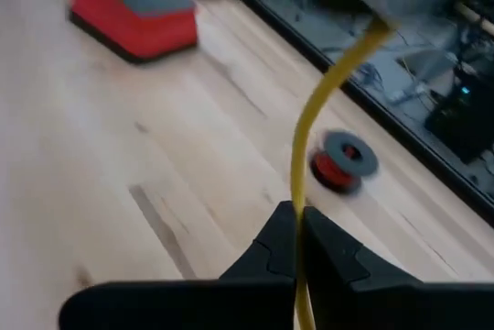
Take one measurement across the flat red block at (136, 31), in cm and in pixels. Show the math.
Physical size ≈ 11.9 cm
Edges: (89, 31), (196, 31)
Size in pixels = 196 - 89 = 107 px
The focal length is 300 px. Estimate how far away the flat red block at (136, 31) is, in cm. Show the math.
Depth = focal length · physical size / size in pixels = 300 · 11.9 / 107 = 33.4 cm
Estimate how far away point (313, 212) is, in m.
0.098
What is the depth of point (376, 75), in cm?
259.3
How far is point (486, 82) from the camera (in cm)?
199.5
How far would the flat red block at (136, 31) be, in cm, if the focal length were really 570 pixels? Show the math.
Depth = focal length · physical size / size in pixels = 570 · 11.9 / 107 = 63.4 cm
